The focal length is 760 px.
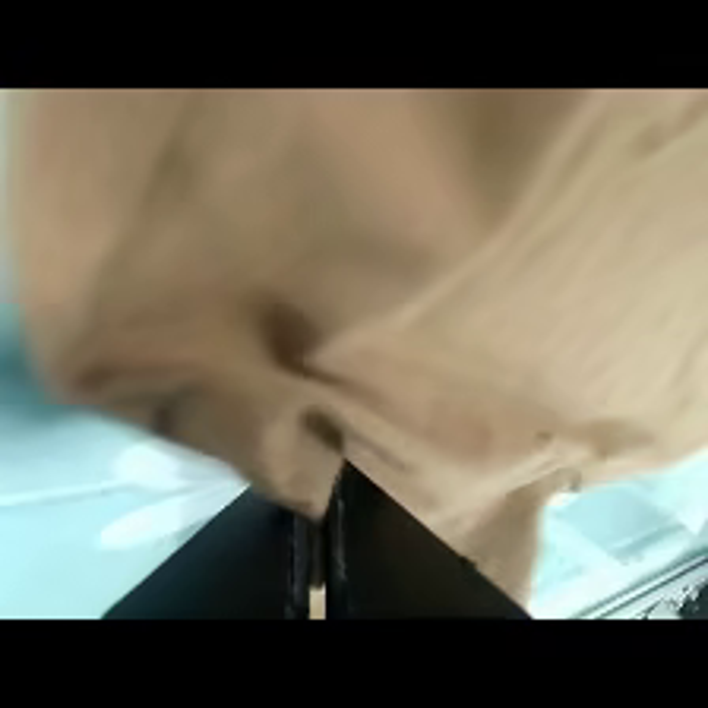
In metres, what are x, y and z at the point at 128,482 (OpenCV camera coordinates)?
(-0.046, 0.027, 0.174)

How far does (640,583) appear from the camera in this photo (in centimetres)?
52.6

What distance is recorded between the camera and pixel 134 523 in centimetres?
18.4

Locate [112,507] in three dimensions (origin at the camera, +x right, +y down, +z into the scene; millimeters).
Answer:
(-51, 33, 177)

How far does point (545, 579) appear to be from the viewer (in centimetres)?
40.3

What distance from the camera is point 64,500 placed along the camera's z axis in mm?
167

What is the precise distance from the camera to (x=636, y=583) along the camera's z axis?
1.710 feet

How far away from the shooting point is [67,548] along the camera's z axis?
0.580 ft

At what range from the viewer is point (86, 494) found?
0.170 m

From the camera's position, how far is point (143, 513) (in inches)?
7.22

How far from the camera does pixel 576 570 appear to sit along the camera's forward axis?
425 mm
